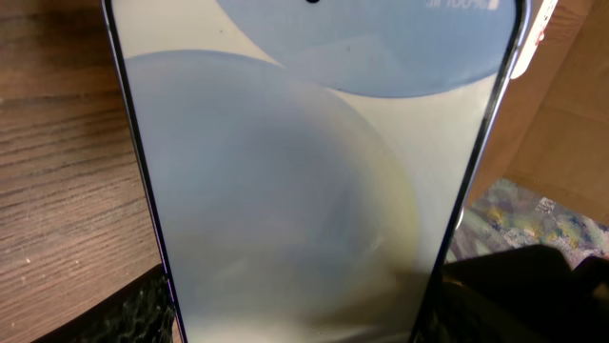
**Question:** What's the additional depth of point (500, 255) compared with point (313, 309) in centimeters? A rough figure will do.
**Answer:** 4cm.

